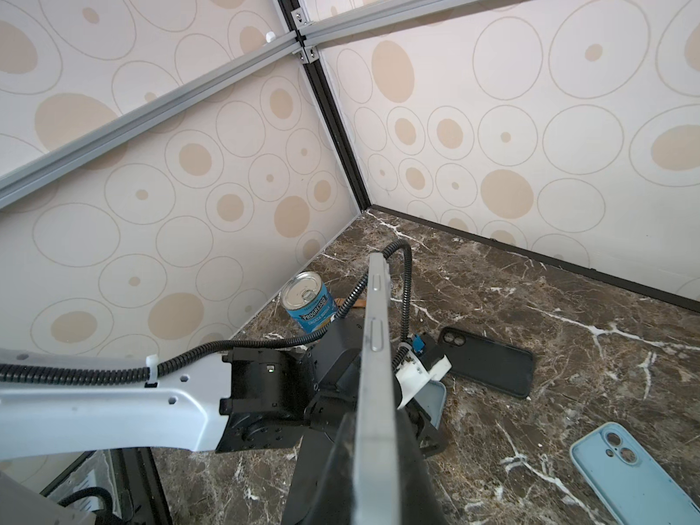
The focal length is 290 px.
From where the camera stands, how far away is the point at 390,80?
57.8 cm

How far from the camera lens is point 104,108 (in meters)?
0.513

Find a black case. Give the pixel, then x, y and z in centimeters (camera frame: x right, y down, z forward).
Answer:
[488, 359], at (22.3, 14.5, 45.1)

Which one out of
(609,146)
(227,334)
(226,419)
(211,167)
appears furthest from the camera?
(227,334)

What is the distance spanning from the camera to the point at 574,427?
1.172 ft

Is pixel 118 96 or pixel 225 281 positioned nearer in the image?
pixel 118 96

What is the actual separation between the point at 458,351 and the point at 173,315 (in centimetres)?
59.8

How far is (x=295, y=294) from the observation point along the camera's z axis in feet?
1.852

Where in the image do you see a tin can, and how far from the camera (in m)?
[309,302], 0.535 m

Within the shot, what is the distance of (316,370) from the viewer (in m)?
0.291

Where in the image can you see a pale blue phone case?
(435, 399)

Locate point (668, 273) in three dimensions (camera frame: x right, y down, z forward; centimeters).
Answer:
(50.7, 1.6, 42.0)

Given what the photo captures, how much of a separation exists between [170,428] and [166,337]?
0.519m

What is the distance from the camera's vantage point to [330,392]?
292 mm

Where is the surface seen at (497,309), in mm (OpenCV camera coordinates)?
(266, 79, 505)

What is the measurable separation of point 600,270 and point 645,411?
244 millimetres

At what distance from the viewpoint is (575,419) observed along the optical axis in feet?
1.188

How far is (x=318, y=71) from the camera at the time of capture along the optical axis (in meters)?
0.694

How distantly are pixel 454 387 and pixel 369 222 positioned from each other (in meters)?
0.488

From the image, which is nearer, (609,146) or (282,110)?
(609,146)
